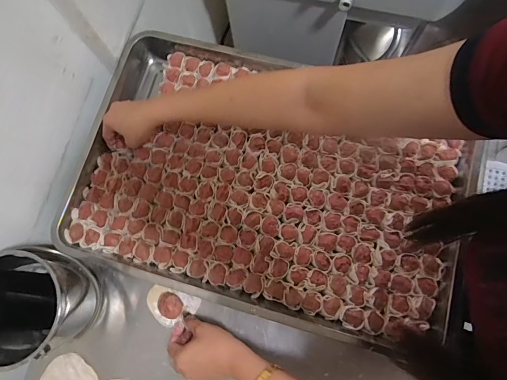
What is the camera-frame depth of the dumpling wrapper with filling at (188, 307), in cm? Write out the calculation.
Opposite edges: (147, 295), (197, 310)
True size across the line of sight ~ 8.0 cm
Size in the image = sqrt((197 - 147)**2 + (310 - 295)**2) = 52 px
Focal length ~ 340 px
Distance = focal length * true size / size in the image = 340 * 8.0 / 52 = 52.3 cm
